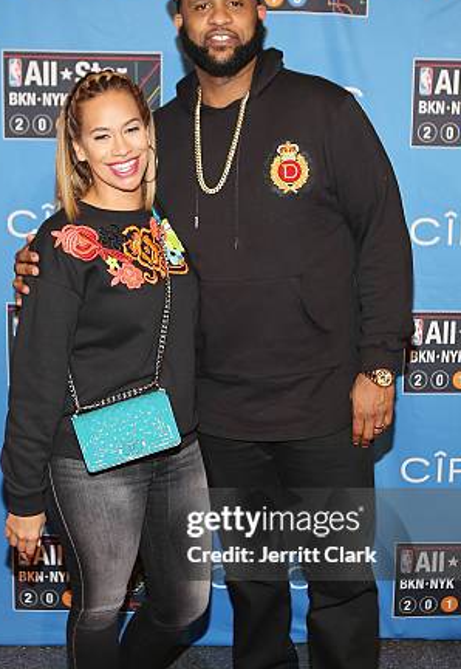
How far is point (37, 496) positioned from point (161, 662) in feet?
2.01

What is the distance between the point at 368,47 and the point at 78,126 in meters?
1.15

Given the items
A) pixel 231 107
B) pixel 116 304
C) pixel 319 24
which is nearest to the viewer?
pixel 116 304

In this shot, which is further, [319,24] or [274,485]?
[319,24]

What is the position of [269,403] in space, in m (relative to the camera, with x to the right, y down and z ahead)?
(0.09, 0.16, 2.21)

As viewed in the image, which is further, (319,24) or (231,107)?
(319,24)

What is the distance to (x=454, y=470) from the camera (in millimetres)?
2968

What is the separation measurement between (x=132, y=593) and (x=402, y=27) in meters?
1.92

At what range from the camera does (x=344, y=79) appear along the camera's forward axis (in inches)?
110

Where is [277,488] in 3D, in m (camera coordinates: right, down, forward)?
(0.12, 0.39, 2.36)

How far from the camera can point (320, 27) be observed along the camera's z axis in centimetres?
277

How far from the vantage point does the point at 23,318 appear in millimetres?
1886

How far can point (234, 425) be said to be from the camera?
224cm

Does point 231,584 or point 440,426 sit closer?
point 231,584

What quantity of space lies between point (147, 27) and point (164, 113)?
523 millimetres

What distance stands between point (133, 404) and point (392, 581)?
145 centimetres

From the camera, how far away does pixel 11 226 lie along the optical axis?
112 inches

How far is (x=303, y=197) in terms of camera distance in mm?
2174

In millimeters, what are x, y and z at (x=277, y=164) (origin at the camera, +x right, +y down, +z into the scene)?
(108, -386, 2177)

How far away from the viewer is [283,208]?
2.17 metres

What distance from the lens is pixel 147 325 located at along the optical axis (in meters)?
1.94

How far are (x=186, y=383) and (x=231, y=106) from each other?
0.69 meters

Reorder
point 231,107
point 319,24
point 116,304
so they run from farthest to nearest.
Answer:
point 319,24 > point 231,107 > point 116,304
